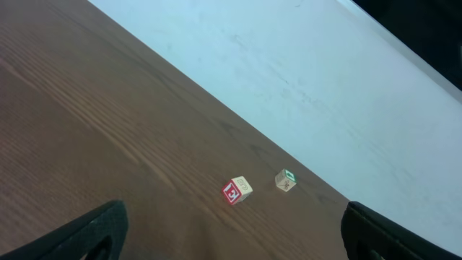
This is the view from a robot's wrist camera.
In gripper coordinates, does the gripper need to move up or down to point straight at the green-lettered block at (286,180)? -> down
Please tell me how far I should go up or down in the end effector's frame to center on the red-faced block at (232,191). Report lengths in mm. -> down by 169
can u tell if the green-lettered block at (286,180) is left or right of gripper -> right
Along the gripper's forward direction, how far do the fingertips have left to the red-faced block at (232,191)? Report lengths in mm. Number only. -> 209
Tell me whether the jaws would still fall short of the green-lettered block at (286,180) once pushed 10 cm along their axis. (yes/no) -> Yes.
